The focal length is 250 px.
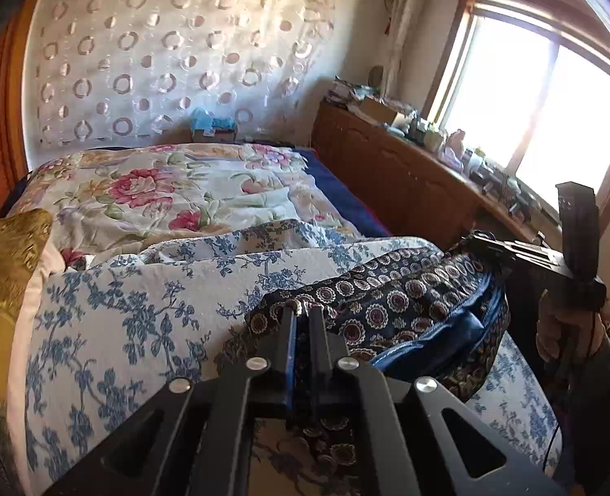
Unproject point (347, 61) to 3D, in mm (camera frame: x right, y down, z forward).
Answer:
(366, -1598, 1687)

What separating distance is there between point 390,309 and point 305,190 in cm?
85.8

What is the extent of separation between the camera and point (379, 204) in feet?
5.073

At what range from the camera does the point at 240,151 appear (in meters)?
1.111

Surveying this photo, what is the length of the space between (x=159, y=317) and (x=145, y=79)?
5.875 ft

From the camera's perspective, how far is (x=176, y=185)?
2.629 feet

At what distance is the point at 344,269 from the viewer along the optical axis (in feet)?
0.940

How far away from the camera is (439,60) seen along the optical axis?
123.2cm

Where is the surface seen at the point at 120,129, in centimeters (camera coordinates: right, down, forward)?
(-131.1, -83.9, 125.9)

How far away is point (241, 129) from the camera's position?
1.734 m

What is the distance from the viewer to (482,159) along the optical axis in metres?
1.153

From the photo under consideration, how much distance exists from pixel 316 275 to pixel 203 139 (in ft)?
5.223

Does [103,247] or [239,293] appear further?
[103,247]

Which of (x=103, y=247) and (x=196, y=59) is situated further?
(x=196, y=59)

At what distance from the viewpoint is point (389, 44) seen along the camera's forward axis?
143.0cm

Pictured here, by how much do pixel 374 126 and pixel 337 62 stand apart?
0.792m

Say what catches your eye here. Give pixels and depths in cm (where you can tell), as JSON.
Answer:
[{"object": "bright window", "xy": [539, 113]}, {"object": "white quilt", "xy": [142, 304], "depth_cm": 17.8}, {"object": "shiny gold pillow", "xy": [12, 247]}, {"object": "dark patterned garment", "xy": [392, 300], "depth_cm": 17.7}]

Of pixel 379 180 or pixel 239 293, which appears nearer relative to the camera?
pixel 239 293
